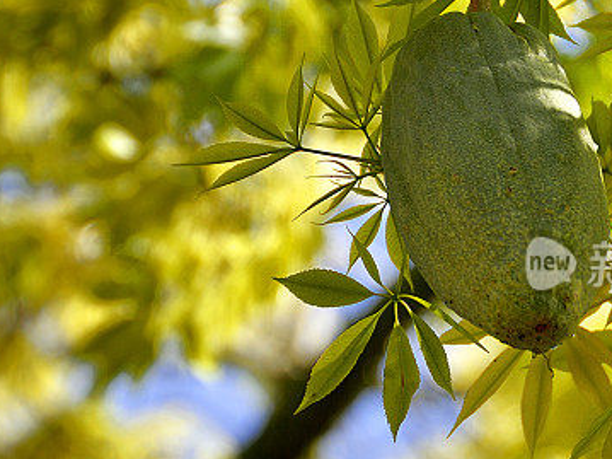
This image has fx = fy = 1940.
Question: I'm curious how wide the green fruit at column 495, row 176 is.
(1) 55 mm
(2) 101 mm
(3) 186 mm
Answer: (2)

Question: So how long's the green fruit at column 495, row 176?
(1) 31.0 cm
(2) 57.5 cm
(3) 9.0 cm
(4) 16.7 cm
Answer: (4)

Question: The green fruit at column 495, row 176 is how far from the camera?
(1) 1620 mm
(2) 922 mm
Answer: (2)

